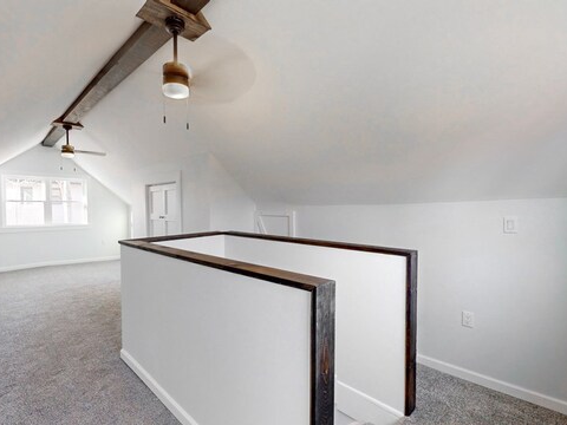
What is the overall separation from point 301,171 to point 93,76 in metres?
2.07

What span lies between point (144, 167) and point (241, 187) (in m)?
1.84

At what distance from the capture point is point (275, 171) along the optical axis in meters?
3.13

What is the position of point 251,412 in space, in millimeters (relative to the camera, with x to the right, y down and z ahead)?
(-146, 855, 1244)

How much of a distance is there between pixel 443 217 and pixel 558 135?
924 millimetres

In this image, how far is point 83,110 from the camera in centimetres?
304

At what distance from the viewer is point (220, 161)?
11.5 ft

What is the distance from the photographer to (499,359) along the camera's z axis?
2.33 metres

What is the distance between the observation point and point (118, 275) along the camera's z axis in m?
4.92

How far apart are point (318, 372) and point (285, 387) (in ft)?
0.63

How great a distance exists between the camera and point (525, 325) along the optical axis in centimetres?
224

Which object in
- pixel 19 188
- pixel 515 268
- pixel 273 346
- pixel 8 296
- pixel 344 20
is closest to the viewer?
pixel 273 346

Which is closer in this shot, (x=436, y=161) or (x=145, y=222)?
(x=436, y=161)

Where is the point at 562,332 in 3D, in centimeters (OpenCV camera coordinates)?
(180, 79, 213)

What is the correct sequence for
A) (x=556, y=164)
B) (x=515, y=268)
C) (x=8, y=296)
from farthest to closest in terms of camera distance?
1. (x=8, y=296)
2. (x=515, y=268)
3. (x=556, y=164)

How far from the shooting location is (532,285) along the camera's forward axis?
2.21m

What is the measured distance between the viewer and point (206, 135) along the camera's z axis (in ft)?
10.2

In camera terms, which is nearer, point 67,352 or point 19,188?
point 67,352

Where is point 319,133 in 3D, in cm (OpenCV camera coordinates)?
(27, -62, 235)

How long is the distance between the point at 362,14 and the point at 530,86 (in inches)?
35.6

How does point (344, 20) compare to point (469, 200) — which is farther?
point (469, 200)

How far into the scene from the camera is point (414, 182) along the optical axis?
97.2 inches

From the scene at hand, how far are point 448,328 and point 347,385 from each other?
1.05 m
